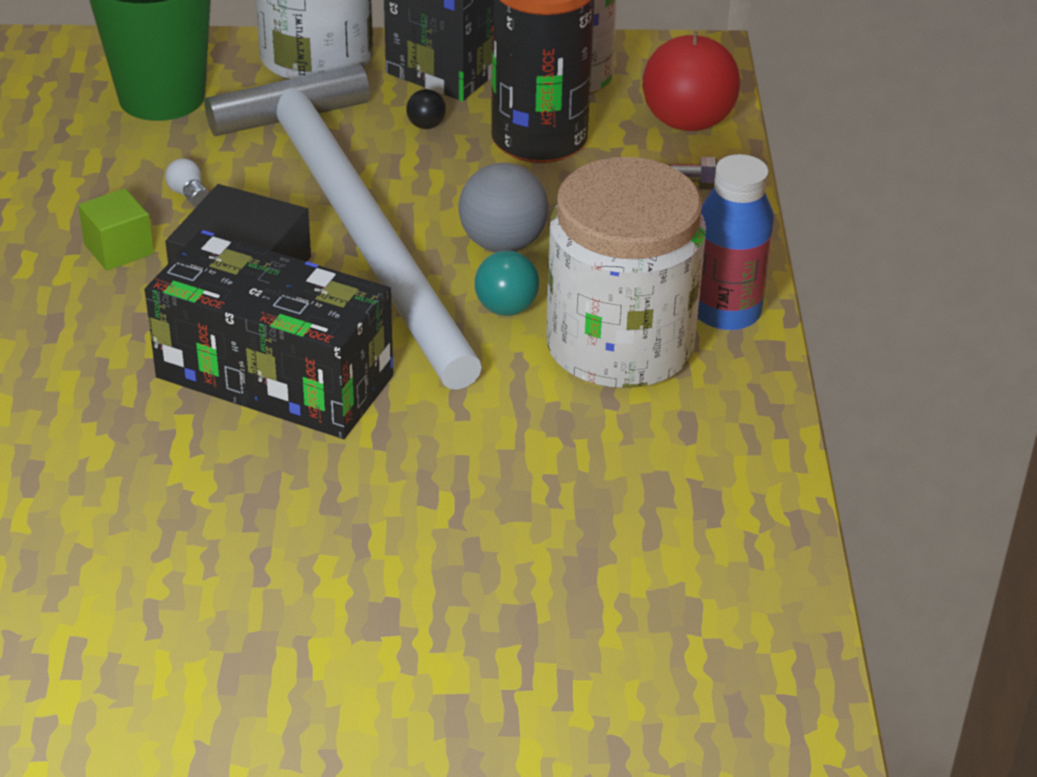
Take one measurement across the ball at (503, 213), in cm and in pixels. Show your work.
Real size ≈ 5.4 cm
Opposite edges: (503, 162), (503, 249)
Size in the image = 249 − 162 = 87 px
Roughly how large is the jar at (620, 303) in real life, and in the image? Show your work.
Real size ≈ 13.4 cm
Opposite edges: (613, 387), (634, 157)
Size in the image = √((634 − 613)² + (387 − 157)²) = 231 px
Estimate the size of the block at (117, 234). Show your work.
Real size ≈ 4.5 cm
Opposite edges: (104, 195), (127, 263)
Size in the image = √((127 − 104)² + (263 − 195)²) = 72 px
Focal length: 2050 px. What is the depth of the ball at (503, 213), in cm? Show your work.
Depth = focal length × real size / size in the image = 2050 × 5.4 / 87 = 127.2 cm
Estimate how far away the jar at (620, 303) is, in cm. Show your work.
Depth = focal length × real size / size in the image = 2050 × 13.4 / 231 = 118.9 cm
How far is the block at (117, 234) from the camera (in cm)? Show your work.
Depth = focal length × real size / size in the image = 2050 × 4.5 / 72 = 128.1 cm
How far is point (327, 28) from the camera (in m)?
1.41
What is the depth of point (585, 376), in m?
1.20
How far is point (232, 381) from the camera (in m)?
1.17
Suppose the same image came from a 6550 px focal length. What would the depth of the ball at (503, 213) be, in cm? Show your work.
Depth = focal length × real size / size in the image = 6550 × 5.4 / 87 = 406.6 cm
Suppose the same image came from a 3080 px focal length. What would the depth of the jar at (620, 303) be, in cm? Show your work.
Depth = focal length × real size / size in the image = 3080 × 13.4 / 231 = 178.7 cm
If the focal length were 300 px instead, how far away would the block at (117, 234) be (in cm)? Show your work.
Depth = focal length × real size / size in the image = 300 × 4.5 / 72 = 18.8 cm
